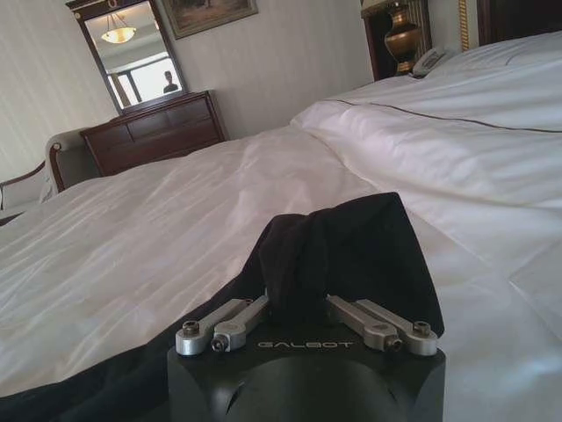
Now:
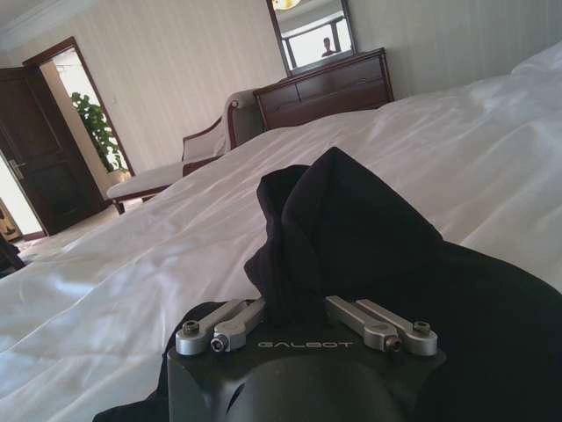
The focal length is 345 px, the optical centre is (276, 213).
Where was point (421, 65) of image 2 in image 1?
[246, 104]
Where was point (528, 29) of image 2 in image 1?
[323, 78]
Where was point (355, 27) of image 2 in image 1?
[182, 68]
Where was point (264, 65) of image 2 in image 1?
[91, 104]
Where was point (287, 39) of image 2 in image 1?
[115, 76]
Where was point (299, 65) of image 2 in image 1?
[130, 104]
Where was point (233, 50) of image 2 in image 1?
[53, 87]
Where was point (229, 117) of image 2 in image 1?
[52, 160]
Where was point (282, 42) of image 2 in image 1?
[108, 80]
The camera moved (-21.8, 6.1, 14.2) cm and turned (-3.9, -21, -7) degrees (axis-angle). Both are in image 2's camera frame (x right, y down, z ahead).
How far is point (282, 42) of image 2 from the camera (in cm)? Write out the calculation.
Match in image 1: (108, 80)
Lens distortion: small
With the camera's turn undone = (108, 80) rotated by (3.9, 21, 7) degrees = (260, 55)
Shift in x = 260 - 282 = -22 px
Pixels from centre = 260 - 276 = -16 px
Depth = (focal length * move right - pixels from centre * move ahead) / shift = (345 * (-21.8) - (-16) * 14.2) / (-22) = (-7521 - (-227.2)) / (-22) = -7293.8 / (-22) = 331.5 cm
